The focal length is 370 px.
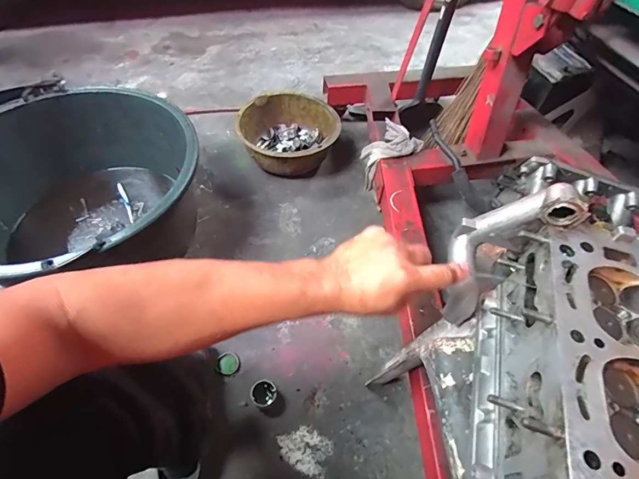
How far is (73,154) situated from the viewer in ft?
3.573

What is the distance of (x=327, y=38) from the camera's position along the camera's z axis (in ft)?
5.770

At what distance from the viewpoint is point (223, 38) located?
1.713 m

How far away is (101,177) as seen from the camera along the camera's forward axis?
3.840 feet

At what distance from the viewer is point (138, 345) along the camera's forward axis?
11.58 inches

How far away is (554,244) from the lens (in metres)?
0.365

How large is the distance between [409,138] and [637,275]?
72.3 centimetres

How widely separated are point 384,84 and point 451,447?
1.033 m

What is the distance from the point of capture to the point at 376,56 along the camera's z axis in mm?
1693

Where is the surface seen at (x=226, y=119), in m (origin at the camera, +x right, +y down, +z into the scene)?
(-0.348, -0.450, 1.389)

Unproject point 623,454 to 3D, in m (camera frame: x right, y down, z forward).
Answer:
(0.209, 0.148, 0.255)

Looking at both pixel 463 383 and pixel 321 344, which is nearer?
pixel 463 383

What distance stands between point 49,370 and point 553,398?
0.369 m

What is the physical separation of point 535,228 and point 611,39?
61.8 cm

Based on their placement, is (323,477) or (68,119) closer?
(323,477)

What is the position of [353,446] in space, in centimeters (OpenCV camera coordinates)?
(6.7, 40.9, 73.3)

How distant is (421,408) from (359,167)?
72.3 centimetres

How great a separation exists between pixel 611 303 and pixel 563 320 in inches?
2.72

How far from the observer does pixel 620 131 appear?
1274 mm

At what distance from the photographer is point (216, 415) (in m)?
0.754

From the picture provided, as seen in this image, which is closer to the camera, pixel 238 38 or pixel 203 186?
pixel 203 186

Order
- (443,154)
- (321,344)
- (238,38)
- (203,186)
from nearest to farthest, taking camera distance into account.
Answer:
(321,344), (443,154), (203,186), (238,38)

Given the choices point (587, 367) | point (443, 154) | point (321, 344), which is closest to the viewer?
point (587, 367)
